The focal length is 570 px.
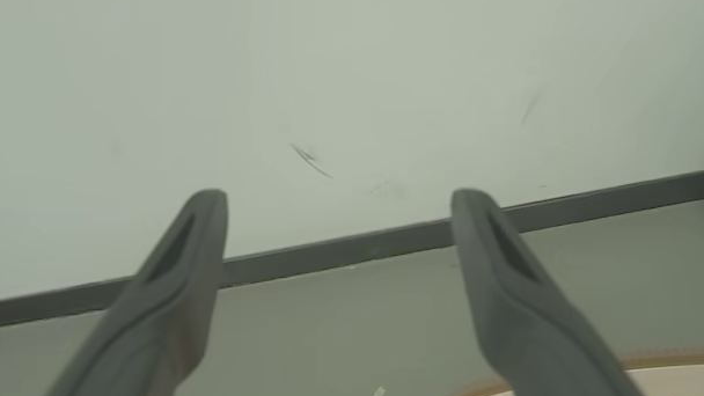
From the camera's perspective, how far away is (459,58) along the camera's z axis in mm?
586

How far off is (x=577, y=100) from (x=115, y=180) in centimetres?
53.6

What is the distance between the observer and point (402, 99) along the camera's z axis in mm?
614

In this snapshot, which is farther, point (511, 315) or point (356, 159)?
point (356, 159)

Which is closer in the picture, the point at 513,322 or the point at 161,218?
the point at 513,322

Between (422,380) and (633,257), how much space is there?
0.972 feet

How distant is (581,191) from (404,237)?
23.4 centimetres

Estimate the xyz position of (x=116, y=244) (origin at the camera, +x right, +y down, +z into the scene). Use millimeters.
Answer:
(-294, 58, 718)

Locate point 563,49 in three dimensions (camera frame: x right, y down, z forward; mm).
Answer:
(226, -158, 591)

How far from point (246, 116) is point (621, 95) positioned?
42.4 cm

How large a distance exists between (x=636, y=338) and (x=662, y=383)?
7.34 inches

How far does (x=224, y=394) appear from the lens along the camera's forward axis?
61.9 cm

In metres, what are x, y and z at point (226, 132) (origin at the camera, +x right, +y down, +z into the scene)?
(-0.139, -0.072, 0.623)

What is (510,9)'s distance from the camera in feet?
1.821

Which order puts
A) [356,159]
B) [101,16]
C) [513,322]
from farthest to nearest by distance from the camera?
[356,159], [101,16], [513,322]

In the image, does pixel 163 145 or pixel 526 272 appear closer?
pixel 526 272

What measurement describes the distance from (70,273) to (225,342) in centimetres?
24.0

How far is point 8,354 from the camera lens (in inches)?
27.28

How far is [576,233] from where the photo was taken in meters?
0.720

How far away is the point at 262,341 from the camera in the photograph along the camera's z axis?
66.2 centimetres

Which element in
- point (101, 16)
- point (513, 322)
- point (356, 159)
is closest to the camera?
point (513, 322)

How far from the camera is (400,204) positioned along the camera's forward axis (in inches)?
28.18

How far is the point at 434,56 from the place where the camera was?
1.915 ft
